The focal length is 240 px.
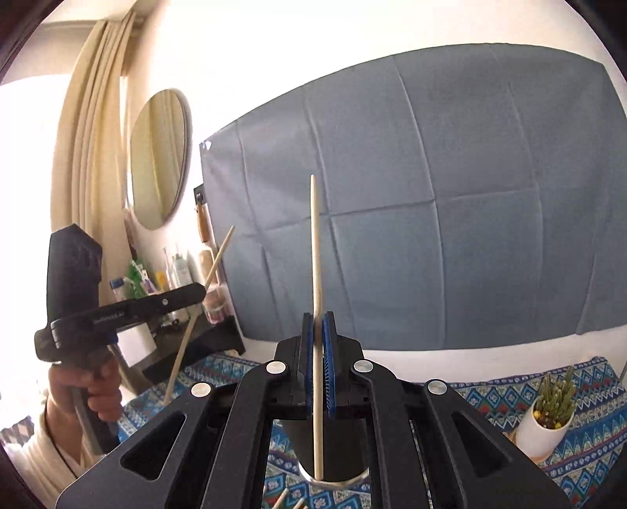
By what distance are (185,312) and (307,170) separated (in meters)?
0.628

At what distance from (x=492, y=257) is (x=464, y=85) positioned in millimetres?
318

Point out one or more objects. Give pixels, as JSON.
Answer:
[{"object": "white pot", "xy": [549, 415]}]

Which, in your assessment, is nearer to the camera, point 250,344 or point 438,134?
point 438,134

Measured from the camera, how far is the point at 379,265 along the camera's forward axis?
455mm

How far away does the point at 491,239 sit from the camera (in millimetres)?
337

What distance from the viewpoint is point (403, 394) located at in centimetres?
6.3

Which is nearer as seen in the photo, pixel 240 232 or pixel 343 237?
pixel 343 237

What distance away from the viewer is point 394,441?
1.80 inches

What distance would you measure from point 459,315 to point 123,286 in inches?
46.39

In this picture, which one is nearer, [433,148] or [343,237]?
[433,148]

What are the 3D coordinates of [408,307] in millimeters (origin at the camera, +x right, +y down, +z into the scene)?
(190, 93, 445)

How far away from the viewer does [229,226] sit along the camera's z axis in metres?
0.631

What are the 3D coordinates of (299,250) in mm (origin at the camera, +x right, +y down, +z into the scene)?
(-29, -22, 536)

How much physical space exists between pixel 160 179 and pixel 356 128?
0.745 metres

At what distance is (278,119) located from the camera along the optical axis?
0.478 meters

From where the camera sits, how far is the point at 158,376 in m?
0.469

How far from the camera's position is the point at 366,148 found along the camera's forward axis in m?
0.410
